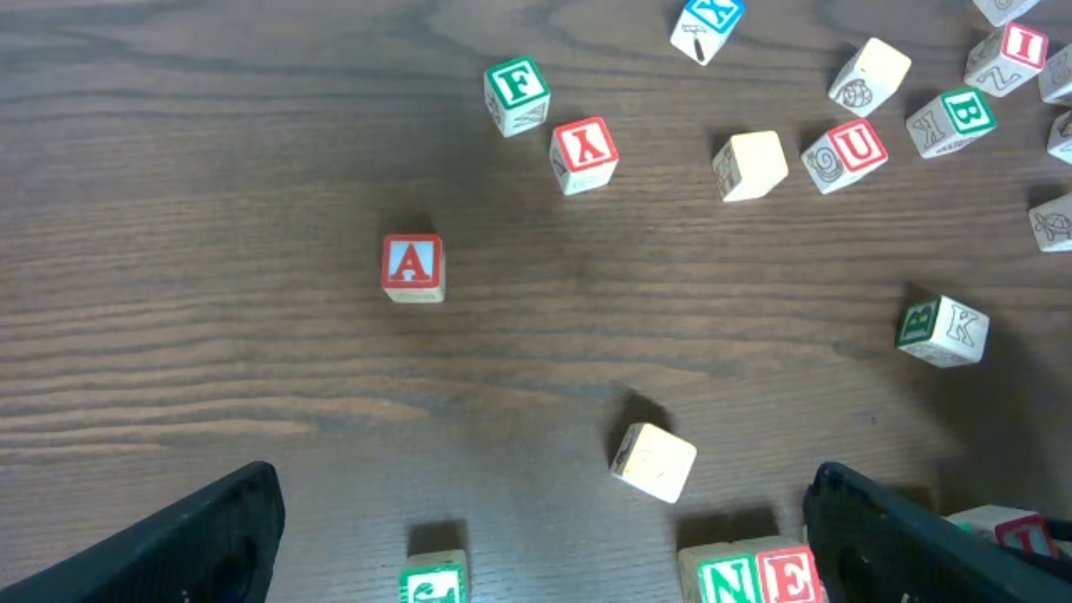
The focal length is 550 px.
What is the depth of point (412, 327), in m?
0.308
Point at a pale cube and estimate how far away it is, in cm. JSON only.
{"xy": [749, 166], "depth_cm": 31.6}
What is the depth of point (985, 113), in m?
0.340
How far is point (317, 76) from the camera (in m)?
0.341
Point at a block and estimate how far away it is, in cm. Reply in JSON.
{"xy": [873, 74], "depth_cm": 34.1}
